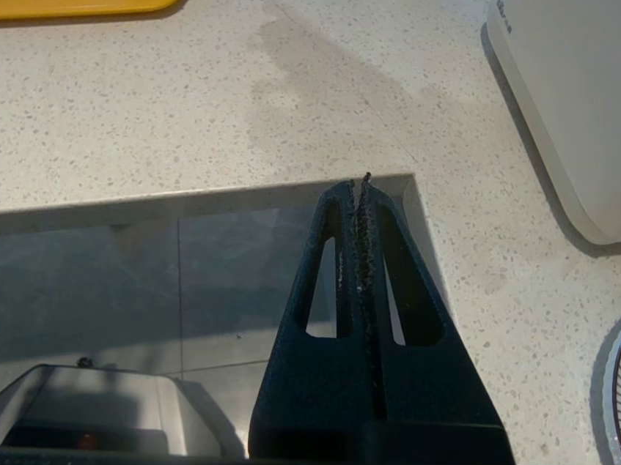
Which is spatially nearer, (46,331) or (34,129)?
(34,129)

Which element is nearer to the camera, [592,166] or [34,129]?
[592,166]

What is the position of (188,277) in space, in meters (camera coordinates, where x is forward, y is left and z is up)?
(1.168, 0.301, -0.109)

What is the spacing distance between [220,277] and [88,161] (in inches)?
33.84

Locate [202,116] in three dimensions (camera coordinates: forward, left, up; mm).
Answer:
(355, 81, 88)

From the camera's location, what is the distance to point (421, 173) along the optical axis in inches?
13.81

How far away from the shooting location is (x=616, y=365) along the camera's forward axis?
0.269m

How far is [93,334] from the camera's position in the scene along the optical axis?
1098 millimetres

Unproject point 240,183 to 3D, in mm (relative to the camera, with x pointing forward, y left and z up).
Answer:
(335, 49, 35)

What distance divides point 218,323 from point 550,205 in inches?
35.66

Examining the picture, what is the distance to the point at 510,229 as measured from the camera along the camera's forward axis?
1.109ft

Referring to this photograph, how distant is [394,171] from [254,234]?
2.957 ft

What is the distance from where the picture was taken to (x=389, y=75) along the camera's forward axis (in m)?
0.386

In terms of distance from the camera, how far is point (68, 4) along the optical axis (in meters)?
0.389

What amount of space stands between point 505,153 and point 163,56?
28.0cm

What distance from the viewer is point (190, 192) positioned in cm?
33.0

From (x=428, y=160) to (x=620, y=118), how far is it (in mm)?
125

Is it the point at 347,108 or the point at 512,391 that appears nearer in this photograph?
the point at 512,391

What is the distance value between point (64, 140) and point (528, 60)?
339 mm

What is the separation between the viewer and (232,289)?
116.4cm

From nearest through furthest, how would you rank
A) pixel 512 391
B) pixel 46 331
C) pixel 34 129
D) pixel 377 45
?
1. pixel 512 391
2. pixel 34 129
3. pixel 377 45
4. pixel 46 331

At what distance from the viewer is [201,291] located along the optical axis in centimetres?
115.7

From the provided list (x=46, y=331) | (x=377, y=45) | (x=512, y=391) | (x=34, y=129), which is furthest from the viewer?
(x=46, y=331)
